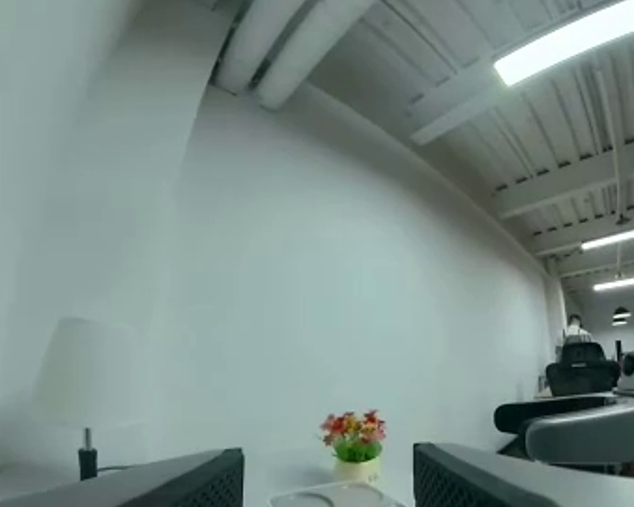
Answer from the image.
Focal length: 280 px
Query: what is distance between the spot at pixel (x=337, y=116) and the spot at pixel (x=204, y=232)
In m, please. Round it. Format: JSON
Result: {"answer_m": 1.2}
Query: How far off is the spot at pixel (x=474, y=373) from whoever took this picture in m? Round it. Format: JSON
Result: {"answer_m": 1.9}
Query: Along the camera's depth axis, how much farther is the spot at pixel (x=565, y=184) than the spot at pixel (x=287, y=156) in m? Round it. Format: JSON
Result: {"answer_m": 0.8}
Query: Identify the one closer to the camera: the spot at pixel (x=300, y=459) or the spot at pixel (x=337, y=116). Format: JSON
Result: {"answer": "spot at pixel (x=300, y=459)"}
Query: Which object lies further away from the lens, the spot at pixel (x=528, y=262) or the spot at pixel (x=204, y=232)? Format: JSON
Result: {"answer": "spot at pixel (x=528, y=262)"}
